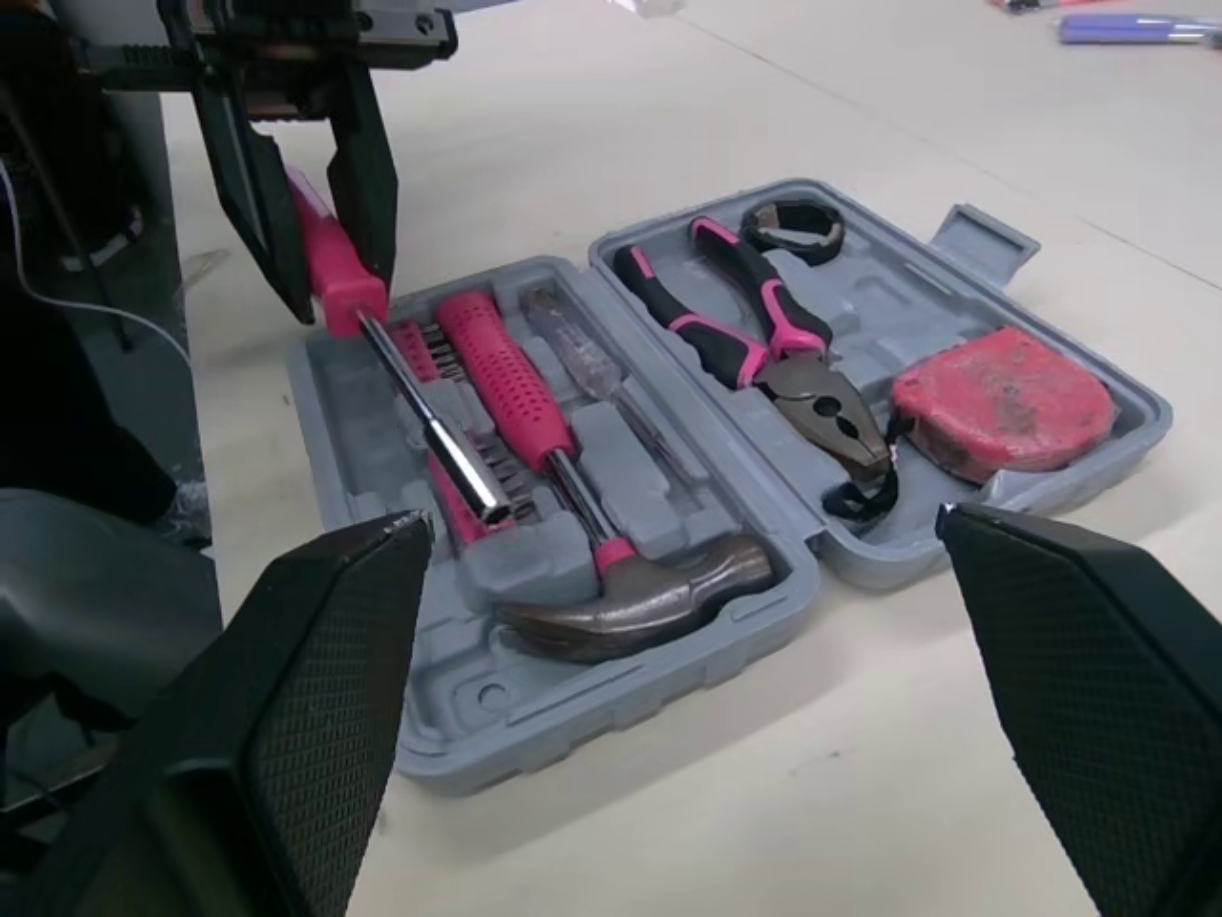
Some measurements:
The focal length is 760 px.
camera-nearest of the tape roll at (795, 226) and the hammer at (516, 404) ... hammer
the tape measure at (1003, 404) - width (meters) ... 0.062
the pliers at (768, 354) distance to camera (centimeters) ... 27.7
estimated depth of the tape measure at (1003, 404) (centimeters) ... 23.7
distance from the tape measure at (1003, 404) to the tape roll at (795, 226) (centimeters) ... 14.8
